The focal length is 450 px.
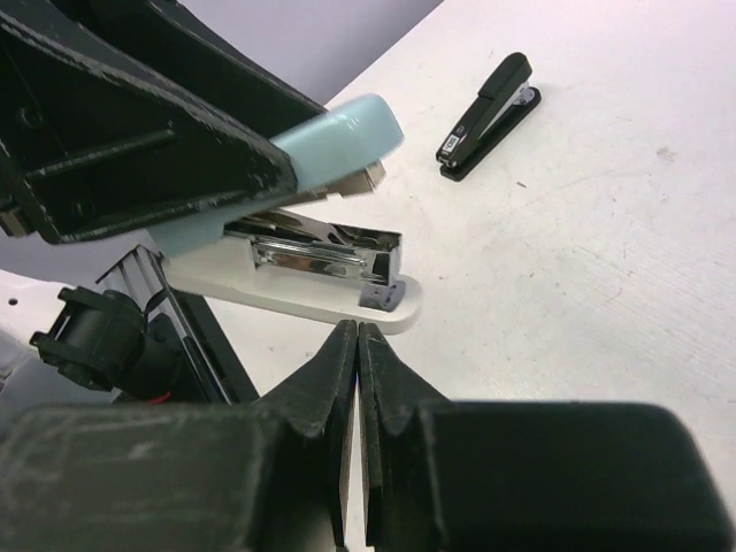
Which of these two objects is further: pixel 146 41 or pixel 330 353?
pixel 146 41

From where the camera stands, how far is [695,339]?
0.321 m

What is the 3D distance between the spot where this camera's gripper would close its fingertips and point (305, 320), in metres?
0.350

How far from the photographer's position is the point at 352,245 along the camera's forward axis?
16.5 centimetres

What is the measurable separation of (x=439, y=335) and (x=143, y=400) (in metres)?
0.337

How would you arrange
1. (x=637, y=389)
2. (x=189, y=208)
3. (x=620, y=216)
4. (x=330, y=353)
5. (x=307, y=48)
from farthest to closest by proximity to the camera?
(x=307, y=48) → (x=620, y=216) → (x=637, y=389) → (x=189, y=208) → (x=330, y=353)

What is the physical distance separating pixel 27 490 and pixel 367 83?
0.752 meters

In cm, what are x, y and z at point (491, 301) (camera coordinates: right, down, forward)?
(11.3, 2.5, 40.7)

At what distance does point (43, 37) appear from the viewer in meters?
0.116

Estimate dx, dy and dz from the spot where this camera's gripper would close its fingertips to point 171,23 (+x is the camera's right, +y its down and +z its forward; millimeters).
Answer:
(-63, -104, 3)

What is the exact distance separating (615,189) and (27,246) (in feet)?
2.472

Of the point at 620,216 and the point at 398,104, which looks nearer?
the point at 620,216

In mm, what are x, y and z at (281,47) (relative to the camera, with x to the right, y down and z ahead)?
(-133, -357, 707)

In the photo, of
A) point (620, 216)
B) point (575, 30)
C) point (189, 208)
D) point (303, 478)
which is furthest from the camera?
point (575, 30)

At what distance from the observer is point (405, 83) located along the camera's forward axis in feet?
2.185

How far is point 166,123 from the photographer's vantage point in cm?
12.9

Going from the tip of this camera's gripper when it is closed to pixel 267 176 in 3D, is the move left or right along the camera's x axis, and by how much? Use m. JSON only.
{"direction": "left", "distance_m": 0.025}

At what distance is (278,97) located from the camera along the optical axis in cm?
15.4

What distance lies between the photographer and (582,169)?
1.457 feet

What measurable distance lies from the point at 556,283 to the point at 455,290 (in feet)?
0.291

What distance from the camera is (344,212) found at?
562 mm

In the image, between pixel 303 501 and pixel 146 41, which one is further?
pixel 146 41

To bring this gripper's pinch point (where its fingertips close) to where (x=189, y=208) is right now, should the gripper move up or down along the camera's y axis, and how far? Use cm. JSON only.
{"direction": "up", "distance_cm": 3.9}

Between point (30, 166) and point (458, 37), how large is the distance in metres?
0.673

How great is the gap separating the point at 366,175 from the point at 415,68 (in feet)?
2.018

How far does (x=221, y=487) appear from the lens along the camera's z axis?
3.0cm

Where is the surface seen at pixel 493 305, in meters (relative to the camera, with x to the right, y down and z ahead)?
(0.115, 0.028, 0.404)
